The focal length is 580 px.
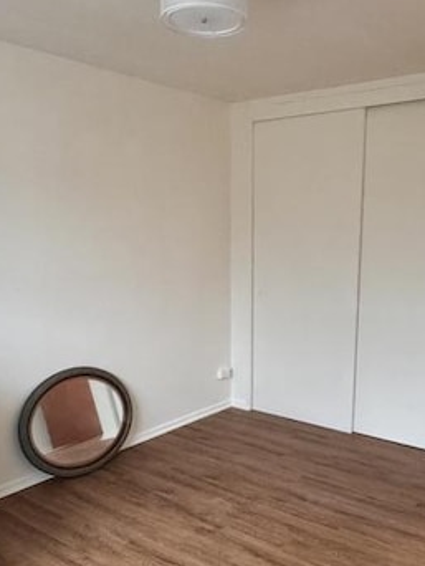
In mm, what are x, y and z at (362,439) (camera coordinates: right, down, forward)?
(1058, 1112, 3862)

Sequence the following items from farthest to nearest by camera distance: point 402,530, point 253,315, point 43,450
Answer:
point 253,315 > point 43,450 > point 402,530

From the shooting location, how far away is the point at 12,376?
10.4ft

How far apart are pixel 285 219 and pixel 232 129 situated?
2.59ft

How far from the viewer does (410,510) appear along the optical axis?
2.84 meters

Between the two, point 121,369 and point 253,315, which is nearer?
point 121,369

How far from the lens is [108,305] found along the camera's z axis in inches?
142

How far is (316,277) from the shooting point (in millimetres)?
4085

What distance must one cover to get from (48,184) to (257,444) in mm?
2084

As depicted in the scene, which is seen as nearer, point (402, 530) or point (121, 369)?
point (402, 530)

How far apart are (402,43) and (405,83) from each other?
2.13 feet

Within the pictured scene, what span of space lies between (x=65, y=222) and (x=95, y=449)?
1.36m

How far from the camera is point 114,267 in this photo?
3.63 meters

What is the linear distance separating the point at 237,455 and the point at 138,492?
2.49 feet

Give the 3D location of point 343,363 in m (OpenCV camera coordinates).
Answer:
(0.94, 0.60, 4.00)

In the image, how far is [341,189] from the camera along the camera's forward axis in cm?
392

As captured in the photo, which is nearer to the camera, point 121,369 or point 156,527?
point 156,527

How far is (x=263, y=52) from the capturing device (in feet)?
10.1

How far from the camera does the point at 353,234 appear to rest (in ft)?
12.8

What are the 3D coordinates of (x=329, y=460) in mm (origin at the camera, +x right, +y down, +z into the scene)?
(751, 1146, 3502)

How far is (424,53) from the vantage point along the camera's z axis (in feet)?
10.2

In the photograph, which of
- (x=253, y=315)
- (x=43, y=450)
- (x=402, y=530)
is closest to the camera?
(x=402, y=530)

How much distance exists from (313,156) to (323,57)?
3.03 ft
